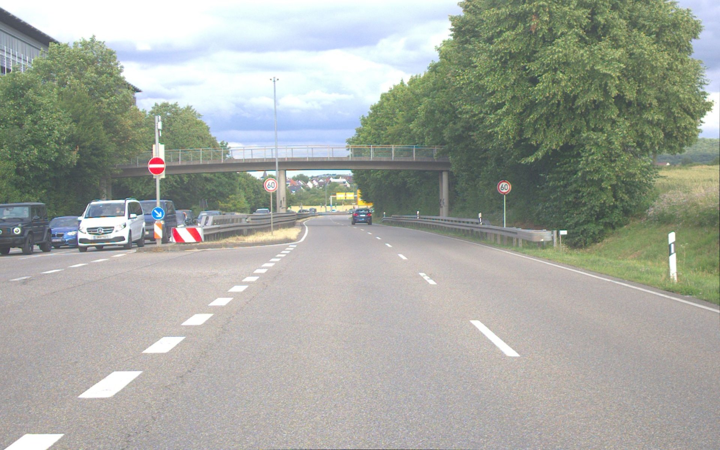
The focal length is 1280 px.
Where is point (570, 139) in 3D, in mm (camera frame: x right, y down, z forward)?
(7813, -2955, 47097)

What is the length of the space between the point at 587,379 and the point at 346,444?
393 cm

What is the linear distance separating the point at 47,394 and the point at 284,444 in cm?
297

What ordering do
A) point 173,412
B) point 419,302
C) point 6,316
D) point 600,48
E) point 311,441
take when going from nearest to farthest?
point 311,441 → point 173,412 → point 6,316 → point 419,302 → point 600,48

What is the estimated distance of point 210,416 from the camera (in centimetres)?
925

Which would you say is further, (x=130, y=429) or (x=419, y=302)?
(x=419, y=302)

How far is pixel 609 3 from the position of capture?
4744 cm

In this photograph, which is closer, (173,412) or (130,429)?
(130,429)

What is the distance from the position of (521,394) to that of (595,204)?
1528 inches

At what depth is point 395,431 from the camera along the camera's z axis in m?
8.68

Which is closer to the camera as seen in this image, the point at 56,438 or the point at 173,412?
the point at 56,438

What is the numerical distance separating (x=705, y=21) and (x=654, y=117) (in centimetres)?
483

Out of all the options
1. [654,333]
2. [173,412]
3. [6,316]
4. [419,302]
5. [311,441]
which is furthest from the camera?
[419,302]

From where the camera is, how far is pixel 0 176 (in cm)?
7678

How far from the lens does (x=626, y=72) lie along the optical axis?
147 ft

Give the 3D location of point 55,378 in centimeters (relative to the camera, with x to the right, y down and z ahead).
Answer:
(-267, 139, 1138)

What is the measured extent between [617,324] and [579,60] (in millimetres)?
30873

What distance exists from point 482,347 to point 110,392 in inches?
191

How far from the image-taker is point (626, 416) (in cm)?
939

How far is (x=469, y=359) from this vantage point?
506 inches

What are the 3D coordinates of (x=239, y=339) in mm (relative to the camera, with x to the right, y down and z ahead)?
(-1342, 1340, 14592)

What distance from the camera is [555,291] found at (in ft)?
74.7

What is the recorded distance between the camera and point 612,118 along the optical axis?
153ft
